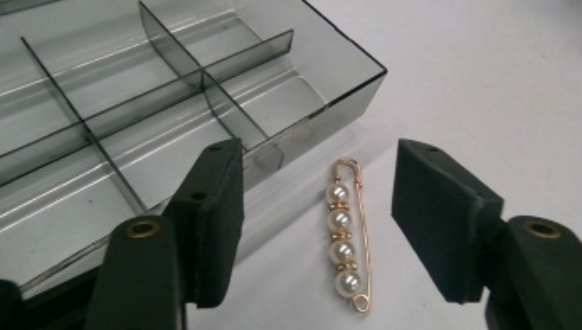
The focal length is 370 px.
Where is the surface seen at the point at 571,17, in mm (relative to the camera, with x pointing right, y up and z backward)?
(250, 131, -320)

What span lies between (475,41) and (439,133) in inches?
4.17

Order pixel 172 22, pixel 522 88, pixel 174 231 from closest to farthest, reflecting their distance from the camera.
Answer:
pixel 174 231 → pixel 172 22 → pixel 522 88

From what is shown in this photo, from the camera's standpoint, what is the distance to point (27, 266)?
5.55 inches

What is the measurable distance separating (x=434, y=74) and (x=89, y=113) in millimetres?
208

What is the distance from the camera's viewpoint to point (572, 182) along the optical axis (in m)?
0.216

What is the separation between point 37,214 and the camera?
0.497 ft

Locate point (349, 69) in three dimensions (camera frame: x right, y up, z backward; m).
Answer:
(0.030, 0.048, -0.186)

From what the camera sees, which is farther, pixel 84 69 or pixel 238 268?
pixel 84 69

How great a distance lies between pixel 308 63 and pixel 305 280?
0.392ft

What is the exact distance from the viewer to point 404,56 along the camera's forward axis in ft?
0.812

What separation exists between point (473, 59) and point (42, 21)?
26.4cm

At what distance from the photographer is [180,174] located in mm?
172

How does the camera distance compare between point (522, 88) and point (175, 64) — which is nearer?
point (175, 64)

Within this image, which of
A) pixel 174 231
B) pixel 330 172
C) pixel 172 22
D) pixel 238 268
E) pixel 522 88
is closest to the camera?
pixel 174 231

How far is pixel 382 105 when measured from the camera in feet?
0.719

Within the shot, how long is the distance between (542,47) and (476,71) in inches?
3.19

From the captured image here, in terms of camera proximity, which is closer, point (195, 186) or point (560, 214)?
point (195, 186)

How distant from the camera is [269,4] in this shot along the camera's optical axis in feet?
0.682

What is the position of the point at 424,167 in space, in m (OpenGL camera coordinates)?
(0.034, -0.001, -0.091)

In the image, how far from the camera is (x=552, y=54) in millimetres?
284

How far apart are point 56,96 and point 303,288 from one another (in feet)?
0.483

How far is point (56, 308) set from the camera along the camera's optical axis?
6.4cm
